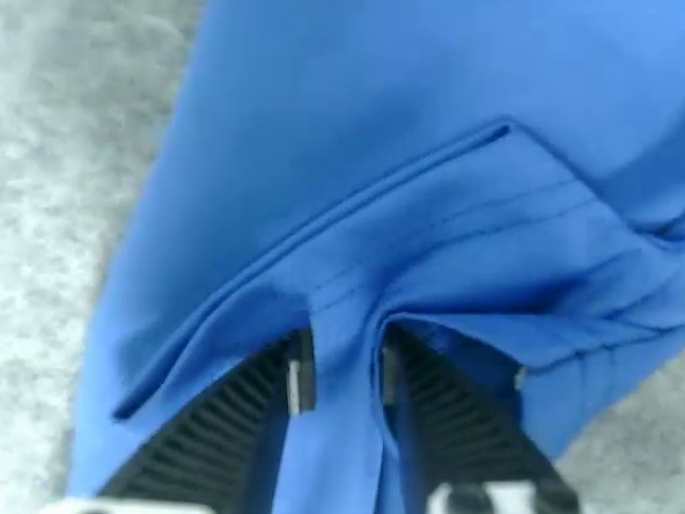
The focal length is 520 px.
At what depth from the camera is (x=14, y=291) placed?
0.397 ft

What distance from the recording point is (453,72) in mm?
108

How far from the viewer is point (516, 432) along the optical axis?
0.304ft

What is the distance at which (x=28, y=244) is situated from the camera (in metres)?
0.117

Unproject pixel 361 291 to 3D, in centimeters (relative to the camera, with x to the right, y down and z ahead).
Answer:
(0.5, 0.8, 12.4)

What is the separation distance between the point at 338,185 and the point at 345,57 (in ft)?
0.087

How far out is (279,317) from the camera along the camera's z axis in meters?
0.126

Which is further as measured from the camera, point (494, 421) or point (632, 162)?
point (632, 162)

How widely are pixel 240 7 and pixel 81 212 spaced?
55mm

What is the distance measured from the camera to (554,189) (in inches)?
4.67

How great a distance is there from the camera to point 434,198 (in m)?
0.118

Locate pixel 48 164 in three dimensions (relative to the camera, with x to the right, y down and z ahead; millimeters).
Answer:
(-62, -19, 111)

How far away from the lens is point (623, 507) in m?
0.150

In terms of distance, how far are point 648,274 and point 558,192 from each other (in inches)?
1.13

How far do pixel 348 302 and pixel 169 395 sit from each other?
0.048 metres

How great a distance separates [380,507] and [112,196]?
0.099 metres

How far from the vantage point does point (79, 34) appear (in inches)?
3.96

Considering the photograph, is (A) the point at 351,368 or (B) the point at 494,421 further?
(A) the point at 351,368

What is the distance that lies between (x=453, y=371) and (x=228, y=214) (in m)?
0.058

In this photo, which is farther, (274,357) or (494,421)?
(274,357)

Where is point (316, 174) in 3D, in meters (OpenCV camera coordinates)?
(-0.006, -0.018, 0.114)
